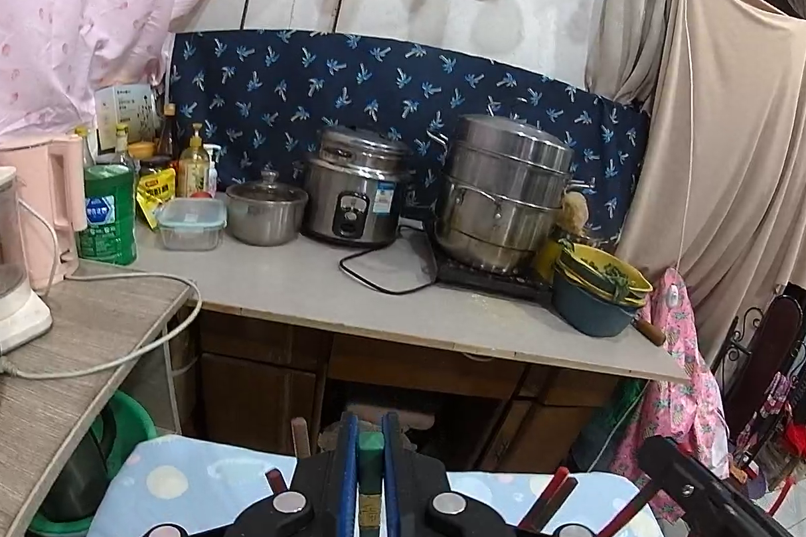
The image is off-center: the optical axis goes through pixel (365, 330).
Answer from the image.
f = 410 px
Compute the position of the green canister relative to the camera in cm. Axis convention: x right, y down, z forward. -> (-46.4, -18.1, 60.1)
From the gripper camera's point of view, where exactly is the stacked steamer? Please answer with x, y, z in cm using the axes x right, y down, z forward. -> (26.2, -24.3, 75.8)
how far is the pink kettle from the camera along each axis (x right, y down, z forward)? give three numbers in cm. -> (-48.7, -18.1, 46.1)
Report the vector from the camera to the steel rice cooker as three numbers in cm, with axes x right, y down, z forward. -> (-2.9, -27.7, 86.0)
